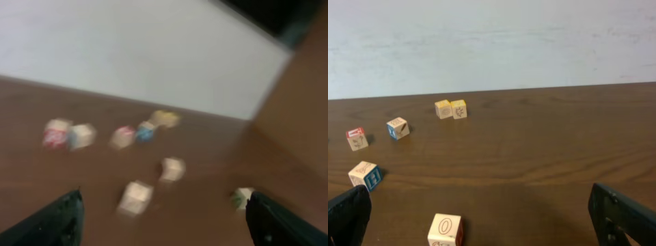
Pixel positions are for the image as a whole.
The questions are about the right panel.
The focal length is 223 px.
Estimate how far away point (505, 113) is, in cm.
49.1
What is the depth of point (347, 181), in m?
0.34
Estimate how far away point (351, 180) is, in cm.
32.3
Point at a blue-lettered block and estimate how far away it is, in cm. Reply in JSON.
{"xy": [365, 175], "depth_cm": 31.3}
